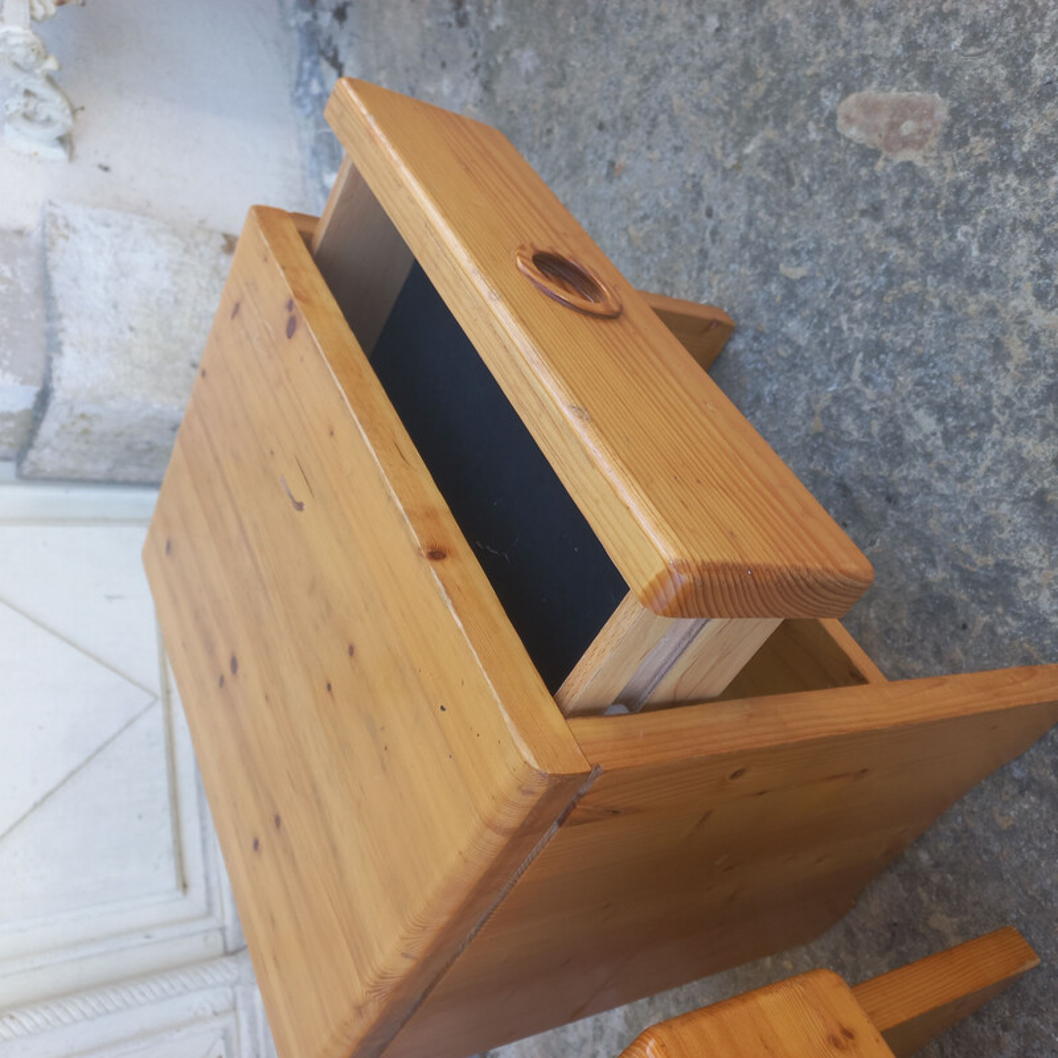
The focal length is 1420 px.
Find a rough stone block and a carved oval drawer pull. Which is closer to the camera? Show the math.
Rough stone block: pixel (121, 341), depth ≈ 131.3 cm
Carved oval drawer pull: pixel (568, 282), depth ≈ 81.8 cm
Compare the depths: 81.8 < 131.3
Closer to the camera: carved oval drawer pull
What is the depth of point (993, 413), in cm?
94.7
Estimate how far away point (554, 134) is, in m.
1.369
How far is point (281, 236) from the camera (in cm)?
93.6
